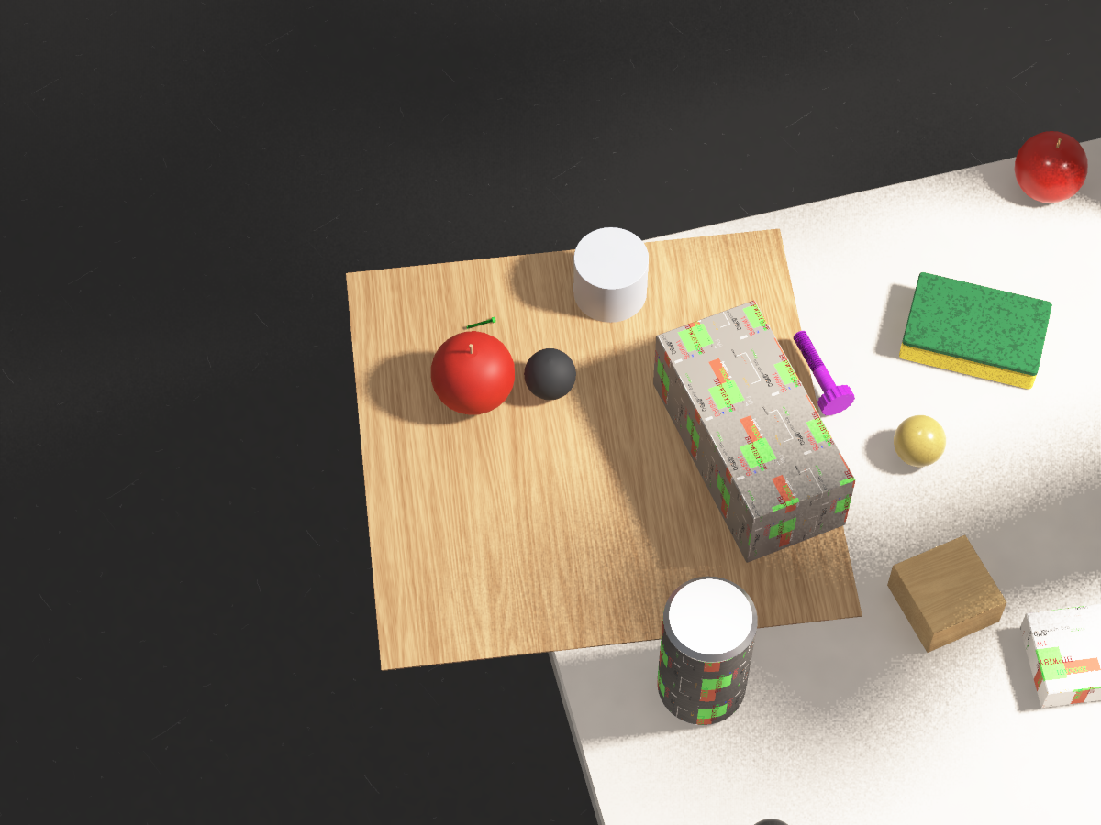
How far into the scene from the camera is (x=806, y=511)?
1650mm

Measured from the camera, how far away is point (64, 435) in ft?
9.236

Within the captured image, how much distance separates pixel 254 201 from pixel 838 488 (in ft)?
5.039

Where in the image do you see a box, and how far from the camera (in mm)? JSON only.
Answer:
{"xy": [752, 431], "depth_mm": 1661}

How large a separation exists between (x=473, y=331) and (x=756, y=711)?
37.3cm

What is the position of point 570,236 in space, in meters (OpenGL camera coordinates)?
(0.027, 0.238, -2.968)

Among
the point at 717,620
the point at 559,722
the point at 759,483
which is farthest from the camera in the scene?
the point at 559,722

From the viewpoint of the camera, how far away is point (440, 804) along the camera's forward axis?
8.401 ft

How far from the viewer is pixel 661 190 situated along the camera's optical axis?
3.007 m

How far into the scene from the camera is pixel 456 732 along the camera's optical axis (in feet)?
8.549

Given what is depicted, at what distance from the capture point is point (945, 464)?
1.732m

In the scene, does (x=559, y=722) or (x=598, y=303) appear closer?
(x=598, y=303)

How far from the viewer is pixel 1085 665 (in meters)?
1.614

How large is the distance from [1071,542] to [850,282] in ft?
0.940

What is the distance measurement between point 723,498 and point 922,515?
16.0cm

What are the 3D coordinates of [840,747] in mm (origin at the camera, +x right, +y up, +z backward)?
(213, -246, -1612)

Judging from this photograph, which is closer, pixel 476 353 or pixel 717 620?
pixel 717 620

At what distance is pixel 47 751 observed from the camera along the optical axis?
8.520 feet
